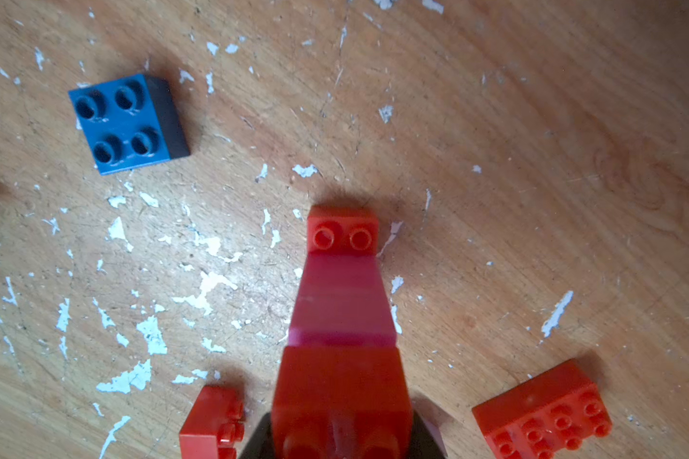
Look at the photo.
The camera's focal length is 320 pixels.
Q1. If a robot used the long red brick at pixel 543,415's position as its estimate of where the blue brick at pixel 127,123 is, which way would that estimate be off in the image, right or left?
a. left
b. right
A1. b

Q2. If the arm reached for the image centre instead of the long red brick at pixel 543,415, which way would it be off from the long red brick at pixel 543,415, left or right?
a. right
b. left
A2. b

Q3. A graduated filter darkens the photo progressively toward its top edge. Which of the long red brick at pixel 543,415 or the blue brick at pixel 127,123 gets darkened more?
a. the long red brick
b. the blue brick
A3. b

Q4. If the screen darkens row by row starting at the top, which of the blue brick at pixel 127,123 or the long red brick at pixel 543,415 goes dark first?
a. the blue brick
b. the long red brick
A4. a

